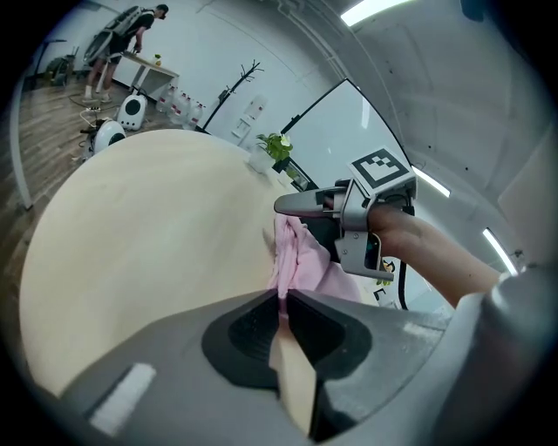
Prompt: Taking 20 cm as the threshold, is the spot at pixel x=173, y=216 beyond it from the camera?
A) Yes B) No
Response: B

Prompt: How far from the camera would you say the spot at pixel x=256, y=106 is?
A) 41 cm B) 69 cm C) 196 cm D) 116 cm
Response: C

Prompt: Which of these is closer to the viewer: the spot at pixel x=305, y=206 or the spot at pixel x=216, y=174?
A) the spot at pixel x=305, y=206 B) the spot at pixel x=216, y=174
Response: A

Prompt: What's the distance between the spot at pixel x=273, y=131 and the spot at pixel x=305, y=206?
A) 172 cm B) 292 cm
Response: B

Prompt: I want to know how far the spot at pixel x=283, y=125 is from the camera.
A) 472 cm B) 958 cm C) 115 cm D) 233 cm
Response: D

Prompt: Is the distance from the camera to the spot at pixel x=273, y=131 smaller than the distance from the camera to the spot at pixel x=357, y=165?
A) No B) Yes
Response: A

